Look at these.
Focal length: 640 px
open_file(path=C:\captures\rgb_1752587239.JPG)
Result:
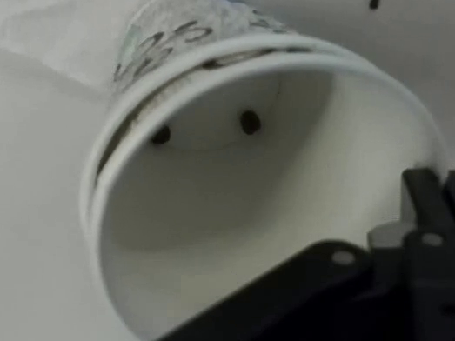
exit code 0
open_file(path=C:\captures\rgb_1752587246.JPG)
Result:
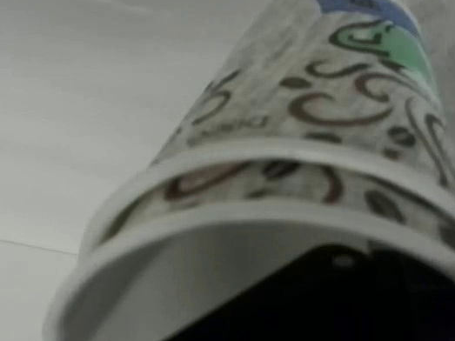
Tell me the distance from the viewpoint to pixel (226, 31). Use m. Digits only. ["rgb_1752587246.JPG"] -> 0.288
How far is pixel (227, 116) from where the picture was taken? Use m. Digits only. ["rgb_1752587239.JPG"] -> 0.266
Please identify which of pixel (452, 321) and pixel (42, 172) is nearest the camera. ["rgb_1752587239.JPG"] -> pixel (452, 321)
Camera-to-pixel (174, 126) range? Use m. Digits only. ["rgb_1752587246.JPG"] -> 0.357
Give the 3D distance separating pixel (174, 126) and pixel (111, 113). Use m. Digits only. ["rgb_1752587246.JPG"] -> 0.034
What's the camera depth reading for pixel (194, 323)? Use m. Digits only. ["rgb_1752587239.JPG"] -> 0.105
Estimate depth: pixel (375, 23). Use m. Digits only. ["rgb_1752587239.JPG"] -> 0.267
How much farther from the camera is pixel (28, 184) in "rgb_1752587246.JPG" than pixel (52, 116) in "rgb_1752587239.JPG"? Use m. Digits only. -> 0.161
